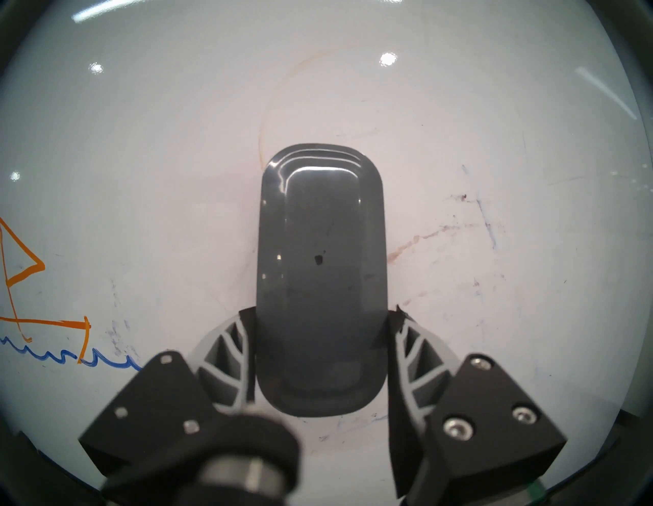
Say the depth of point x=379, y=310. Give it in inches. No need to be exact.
I'd say 4 inches.
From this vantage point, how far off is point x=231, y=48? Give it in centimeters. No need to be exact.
Looks like 14 centimeters.
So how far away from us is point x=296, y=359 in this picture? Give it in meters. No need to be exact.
It's 0.11 meters away.
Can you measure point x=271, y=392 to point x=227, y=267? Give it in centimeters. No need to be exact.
I'd say 8 centimeters.
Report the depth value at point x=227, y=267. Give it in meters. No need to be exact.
Approximately 0.15 meters.
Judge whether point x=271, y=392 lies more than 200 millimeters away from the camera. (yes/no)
no
